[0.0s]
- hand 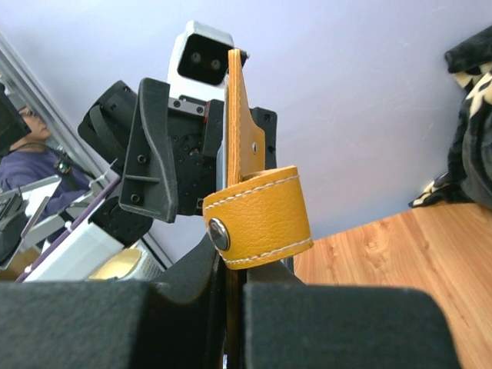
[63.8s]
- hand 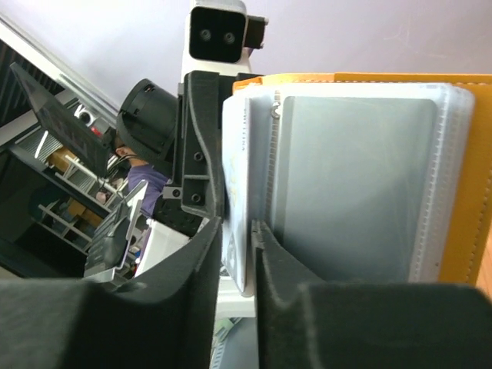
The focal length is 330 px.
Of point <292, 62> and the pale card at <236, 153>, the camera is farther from point <292, 62>.
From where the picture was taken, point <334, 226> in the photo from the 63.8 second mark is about twelve centimetres away.
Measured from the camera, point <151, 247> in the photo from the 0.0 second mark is eighty-one centimetres away.
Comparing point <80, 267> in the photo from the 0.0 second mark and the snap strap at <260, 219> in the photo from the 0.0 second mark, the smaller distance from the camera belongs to the snap strap at <260, 219> in the photo from the 0.0 second mark.
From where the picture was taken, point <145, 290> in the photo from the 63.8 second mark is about seven centimetres away.
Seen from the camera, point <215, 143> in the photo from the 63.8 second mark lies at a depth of twenty centimetres.
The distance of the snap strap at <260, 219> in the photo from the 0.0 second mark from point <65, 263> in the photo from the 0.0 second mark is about forty centimetres.
